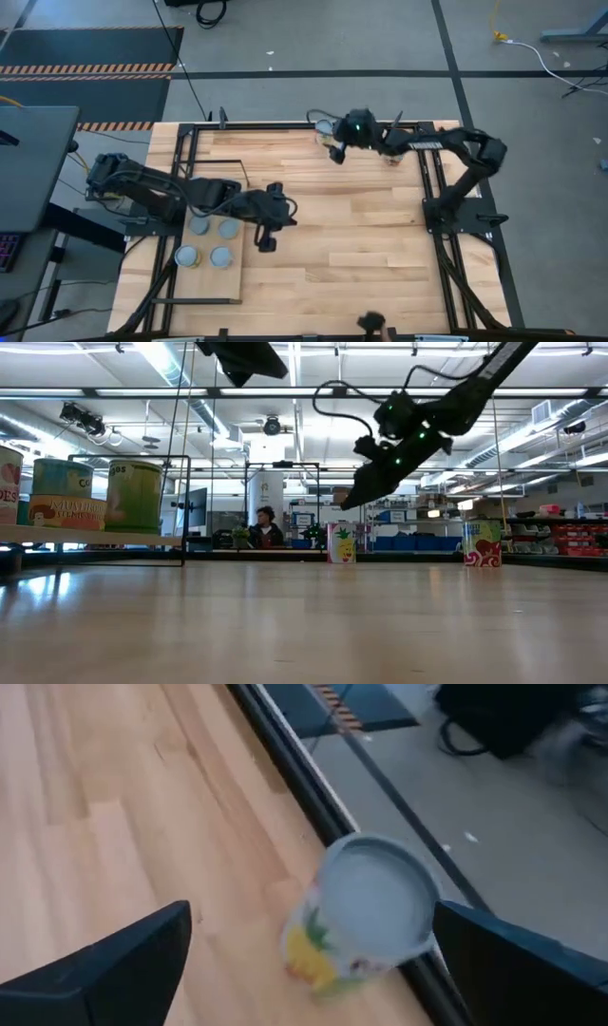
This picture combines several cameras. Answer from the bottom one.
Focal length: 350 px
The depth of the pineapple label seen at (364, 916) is 17.1 cm.
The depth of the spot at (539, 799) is 200.9 cm.
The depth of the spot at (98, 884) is 21.8 cm.
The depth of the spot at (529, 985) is 7.4 cm.
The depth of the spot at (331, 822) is 29.1 cm.
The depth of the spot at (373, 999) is 23.0 cm.
